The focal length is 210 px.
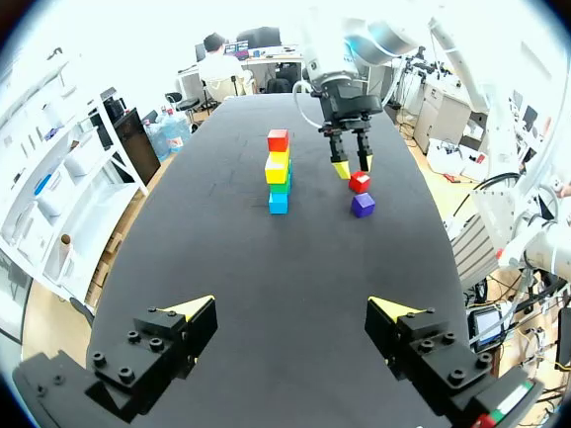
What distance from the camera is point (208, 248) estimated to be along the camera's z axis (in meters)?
0.341

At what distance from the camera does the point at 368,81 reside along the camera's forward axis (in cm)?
219.4

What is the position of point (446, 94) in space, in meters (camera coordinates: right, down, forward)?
(1.436, -1.115, 1.224)

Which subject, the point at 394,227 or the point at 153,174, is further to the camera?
the point at 153,174

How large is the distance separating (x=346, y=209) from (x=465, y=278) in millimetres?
578

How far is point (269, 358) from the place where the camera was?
225 mm

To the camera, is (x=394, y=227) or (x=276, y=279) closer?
(x=276, y=279)

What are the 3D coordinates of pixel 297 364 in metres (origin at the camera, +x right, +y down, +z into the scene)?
(0.015, 0.194, 0.218)

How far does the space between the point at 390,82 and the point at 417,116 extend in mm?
632

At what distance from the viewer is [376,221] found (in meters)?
0.357

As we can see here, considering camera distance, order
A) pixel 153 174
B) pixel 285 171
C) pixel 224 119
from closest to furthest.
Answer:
1. pixel 285 171
2. pixel 224 119
3. pixel 153 174

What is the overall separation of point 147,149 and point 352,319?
2.126 metres

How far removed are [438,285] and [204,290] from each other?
38.4cm

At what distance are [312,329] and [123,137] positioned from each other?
6.345ft

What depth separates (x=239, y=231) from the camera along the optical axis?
361 mm

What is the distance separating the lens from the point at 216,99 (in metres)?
2.001

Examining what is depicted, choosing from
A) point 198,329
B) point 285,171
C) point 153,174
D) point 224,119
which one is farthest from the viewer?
point 153,174

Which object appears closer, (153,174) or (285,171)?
(285,171)

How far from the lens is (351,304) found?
0.874ft

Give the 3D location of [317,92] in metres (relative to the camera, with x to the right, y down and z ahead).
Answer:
(0.060, -0.233, 0.346)

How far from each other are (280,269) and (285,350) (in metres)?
0.124

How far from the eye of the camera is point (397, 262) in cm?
30.2

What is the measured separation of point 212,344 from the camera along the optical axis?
23.8 cm
